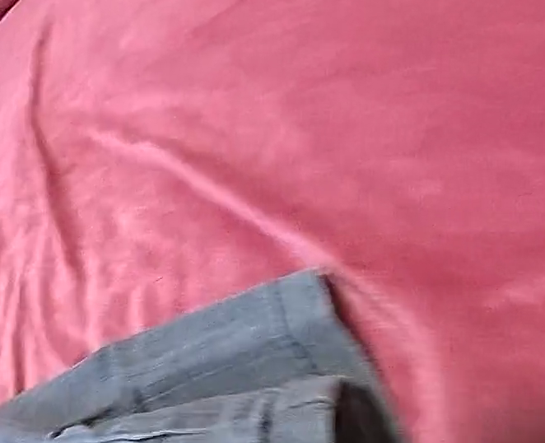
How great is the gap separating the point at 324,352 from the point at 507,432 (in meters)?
0.06

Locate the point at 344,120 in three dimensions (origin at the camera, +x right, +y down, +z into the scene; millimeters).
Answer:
(27, -39, 189)

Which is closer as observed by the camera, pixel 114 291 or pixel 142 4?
pixel 114 291

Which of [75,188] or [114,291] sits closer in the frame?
[114,291]

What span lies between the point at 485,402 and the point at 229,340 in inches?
3.13

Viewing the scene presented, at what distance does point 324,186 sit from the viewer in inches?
6.94

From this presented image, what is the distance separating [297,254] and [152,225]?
8.5 centimetres

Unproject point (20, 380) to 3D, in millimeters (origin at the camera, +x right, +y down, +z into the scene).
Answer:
(-135, 77, 235)

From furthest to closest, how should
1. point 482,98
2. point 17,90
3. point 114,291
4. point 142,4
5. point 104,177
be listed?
point 17,90
point 142,4
point 104,177
point 114,291
point 482,98

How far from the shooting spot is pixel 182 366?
0.526 feet

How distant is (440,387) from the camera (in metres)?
0.12

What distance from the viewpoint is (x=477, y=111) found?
0.16m

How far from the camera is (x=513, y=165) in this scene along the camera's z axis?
0.14m

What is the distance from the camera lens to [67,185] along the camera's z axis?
29.3 centimetres

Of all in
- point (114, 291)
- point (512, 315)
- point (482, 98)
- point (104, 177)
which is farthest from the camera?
point (104, 177)

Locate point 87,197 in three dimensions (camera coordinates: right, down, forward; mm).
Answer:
(-103, -17, 272)

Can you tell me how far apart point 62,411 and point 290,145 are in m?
0.14

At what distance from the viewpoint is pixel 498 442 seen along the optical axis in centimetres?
11.0

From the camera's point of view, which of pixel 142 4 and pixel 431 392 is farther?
pixel 142 4

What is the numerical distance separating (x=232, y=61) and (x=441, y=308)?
17.3cm

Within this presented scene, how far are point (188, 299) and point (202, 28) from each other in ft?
0.59

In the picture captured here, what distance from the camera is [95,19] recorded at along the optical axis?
42.2 cm

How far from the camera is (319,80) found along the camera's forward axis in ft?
0.69
